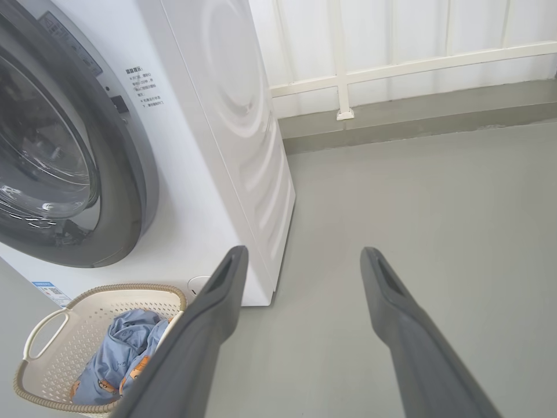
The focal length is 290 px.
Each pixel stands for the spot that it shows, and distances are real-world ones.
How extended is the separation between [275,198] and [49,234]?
1.483 feet

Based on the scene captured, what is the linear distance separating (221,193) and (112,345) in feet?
1.223

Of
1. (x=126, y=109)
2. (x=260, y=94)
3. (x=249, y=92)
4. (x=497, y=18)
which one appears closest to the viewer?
(x=126, y=109)

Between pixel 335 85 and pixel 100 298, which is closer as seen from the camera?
pixel 100 298

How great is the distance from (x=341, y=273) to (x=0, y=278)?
47.32 inches

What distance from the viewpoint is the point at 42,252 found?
548mm

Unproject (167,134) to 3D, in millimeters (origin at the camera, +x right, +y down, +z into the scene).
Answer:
(-147, -98, 397)

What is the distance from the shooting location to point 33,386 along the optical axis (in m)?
0.489

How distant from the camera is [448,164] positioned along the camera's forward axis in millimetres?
912

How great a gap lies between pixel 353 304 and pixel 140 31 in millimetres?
566

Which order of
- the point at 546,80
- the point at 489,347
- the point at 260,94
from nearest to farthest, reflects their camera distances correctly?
the point at 489,347
the point at 260,94
the point at 546,80

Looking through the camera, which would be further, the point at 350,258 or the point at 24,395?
the point at 350,258

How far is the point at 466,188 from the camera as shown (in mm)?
793

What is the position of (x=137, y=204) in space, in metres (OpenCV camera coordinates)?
(-0.196, -0.006, 0.409)

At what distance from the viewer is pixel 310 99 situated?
130.4cm

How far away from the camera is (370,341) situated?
1.680 ft

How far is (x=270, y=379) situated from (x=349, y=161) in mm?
821

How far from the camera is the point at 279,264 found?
698mm

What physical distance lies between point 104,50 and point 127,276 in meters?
0.441

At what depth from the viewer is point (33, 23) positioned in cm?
30.0

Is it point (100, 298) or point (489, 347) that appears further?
point (100, 298)

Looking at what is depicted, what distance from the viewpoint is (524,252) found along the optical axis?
1.895 ft

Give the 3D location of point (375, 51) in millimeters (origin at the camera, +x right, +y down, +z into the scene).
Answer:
(370, -604, 1116)
